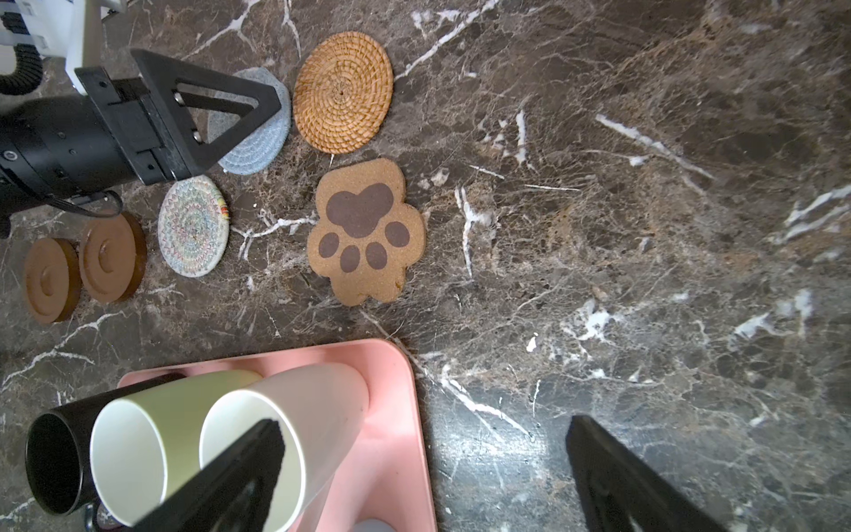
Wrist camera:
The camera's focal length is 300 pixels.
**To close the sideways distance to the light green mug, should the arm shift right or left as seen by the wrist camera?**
Left.

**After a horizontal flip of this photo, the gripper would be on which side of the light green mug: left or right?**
Left.

